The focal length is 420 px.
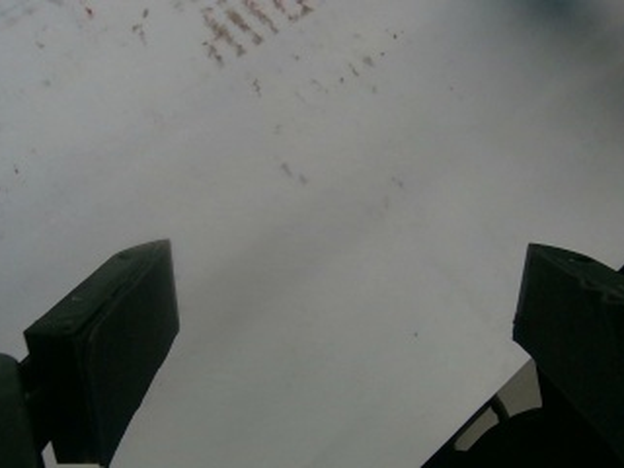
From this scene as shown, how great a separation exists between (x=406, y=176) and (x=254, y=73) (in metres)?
0.096

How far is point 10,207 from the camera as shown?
0.603 feet

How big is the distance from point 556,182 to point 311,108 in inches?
5.92

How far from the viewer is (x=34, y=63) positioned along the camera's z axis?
0.628 ft

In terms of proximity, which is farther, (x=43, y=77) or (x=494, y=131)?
(x=494, y=131)

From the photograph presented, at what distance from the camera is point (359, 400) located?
0.212 metres

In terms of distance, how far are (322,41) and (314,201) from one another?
0.086 meters

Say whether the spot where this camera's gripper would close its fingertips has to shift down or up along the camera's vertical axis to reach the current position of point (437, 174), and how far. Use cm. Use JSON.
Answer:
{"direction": "up", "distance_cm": 3.9}

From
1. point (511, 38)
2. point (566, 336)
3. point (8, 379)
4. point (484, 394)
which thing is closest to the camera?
point (8, 379)

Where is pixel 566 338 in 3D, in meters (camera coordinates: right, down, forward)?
(0.048, 0.020, 0.081)

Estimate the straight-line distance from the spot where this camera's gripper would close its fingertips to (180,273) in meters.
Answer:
0.111

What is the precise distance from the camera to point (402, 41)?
23.4cm

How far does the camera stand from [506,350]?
0.232 m

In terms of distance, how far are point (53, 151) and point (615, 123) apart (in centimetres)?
31.5

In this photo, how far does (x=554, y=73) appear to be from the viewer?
25.5 cm

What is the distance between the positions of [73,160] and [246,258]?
92 millimetres

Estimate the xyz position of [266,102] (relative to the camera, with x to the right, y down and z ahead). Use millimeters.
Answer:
(-23, -67, 214)

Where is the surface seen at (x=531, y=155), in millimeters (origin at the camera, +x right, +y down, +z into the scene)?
(127, -46, 246)

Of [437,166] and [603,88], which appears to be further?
[603,88]

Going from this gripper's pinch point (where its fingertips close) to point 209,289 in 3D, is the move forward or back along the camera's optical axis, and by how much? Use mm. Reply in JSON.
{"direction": "forward", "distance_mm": 87}

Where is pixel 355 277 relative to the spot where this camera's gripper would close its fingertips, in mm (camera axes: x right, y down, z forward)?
(15, 16, 104)

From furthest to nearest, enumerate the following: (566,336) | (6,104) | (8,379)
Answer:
1. (6,104)
2. (566,336)
3. (8,379)

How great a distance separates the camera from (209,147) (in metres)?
0.206

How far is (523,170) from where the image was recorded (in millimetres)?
244

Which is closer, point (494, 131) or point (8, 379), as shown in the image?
point (8, 379)

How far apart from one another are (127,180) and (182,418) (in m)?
0.114

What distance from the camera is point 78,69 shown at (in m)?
0.196
